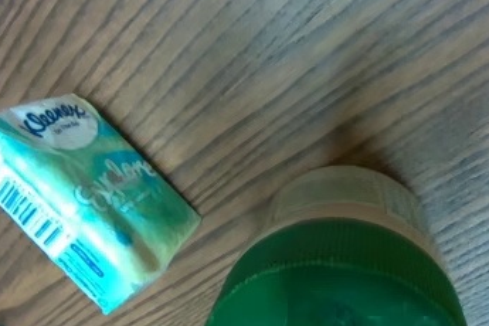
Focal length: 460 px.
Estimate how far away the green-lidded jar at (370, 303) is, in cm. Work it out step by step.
Real size ≈ 5.3 cm
Opposite edges: (216, 303), (458, 303)
Size in the image = 458 − 216 = 242 px
Depth = focal length × real size / size in the image = 460 × 5.3 / 242 = 10.1 cm
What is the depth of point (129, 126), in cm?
19.0
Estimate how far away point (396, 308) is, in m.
0.095
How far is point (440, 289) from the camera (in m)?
0.098
